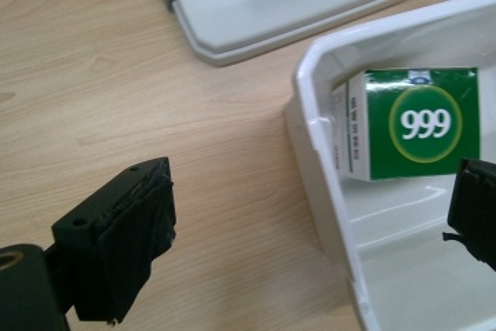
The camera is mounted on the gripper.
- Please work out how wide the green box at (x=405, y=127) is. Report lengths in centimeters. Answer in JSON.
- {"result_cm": 7.4}
